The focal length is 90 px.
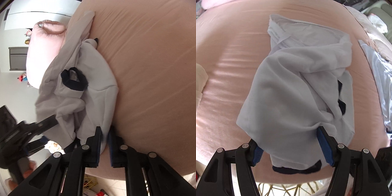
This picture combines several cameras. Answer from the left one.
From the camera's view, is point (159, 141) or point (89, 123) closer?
point (159, 141)

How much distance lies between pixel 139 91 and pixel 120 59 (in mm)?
56

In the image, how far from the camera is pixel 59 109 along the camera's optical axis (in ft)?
0.437

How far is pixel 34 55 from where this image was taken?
68.6cm

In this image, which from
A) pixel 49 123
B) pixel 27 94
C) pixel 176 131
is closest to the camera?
pixel 176 131

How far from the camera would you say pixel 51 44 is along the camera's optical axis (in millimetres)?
659

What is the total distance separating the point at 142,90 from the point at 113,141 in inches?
2.42

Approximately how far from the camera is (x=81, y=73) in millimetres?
147

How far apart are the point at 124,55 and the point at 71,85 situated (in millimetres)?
89

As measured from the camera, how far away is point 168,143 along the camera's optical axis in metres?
0.060

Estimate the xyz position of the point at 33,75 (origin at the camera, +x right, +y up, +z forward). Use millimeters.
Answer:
(-735, 271, 848)

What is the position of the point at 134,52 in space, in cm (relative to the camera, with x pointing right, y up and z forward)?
(4.5, 5.9, 10.2)

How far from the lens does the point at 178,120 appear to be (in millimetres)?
57

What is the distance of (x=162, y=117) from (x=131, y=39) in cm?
10.8

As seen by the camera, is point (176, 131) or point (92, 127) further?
point (92, 127)

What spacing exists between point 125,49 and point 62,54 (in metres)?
0.116

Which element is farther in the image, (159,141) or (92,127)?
(92,127)

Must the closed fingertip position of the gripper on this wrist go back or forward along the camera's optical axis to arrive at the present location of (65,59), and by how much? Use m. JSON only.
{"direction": "forward", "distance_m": 0.035}

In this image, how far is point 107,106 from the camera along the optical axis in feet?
0.346

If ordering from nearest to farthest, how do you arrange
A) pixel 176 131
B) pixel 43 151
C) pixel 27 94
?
pixel 176 131
pixel 43 151
pixel 27 94

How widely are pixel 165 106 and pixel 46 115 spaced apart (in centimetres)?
17.7

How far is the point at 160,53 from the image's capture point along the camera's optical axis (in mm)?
74

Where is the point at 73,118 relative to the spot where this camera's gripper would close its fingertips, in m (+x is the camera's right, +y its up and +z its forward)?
(-0.052, 0.013, 0.018)

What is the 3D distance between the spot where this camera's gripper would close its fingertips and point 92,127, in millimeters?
21

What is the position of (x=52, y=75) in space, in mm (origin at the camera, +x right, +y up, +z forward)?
(-88, 44, 159)

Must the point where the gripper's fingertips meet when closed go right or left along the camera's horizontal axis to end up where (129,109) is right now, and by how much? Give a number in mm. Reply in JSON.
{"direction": "right", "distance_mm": 26}

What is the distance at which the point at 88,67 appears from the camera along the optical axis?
14.1cm
